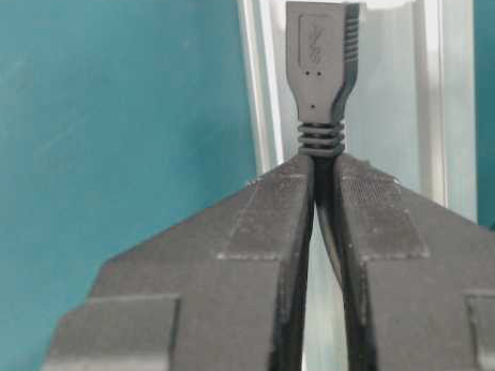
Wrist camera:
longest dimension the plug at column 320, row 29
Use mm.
The length of the plug at column 320, row 29 is about 30 mm.
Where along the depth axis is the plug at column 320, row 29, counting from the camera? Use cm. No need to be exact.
The estimated depth of the plug at column 320, row 29 from the camera is 13 cm.
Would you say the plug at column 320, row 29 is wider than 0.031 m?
No.
